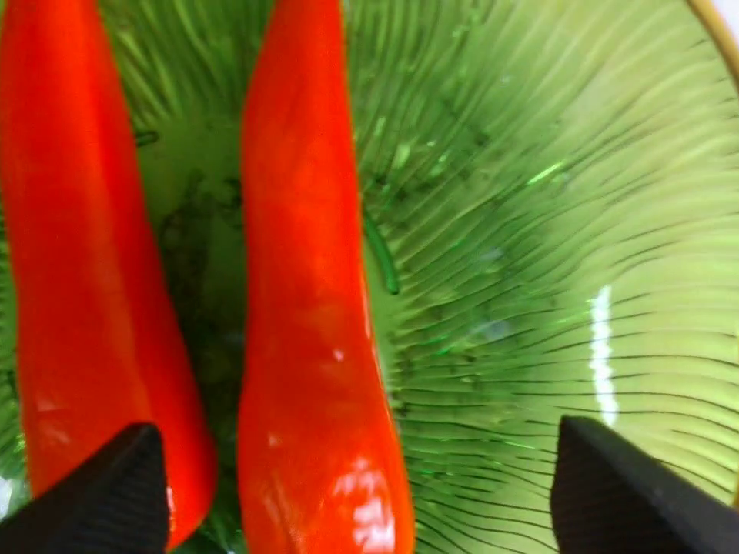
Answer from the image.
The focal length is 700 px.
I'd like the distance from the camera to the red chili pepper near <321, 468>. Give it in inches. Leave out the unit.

5.7

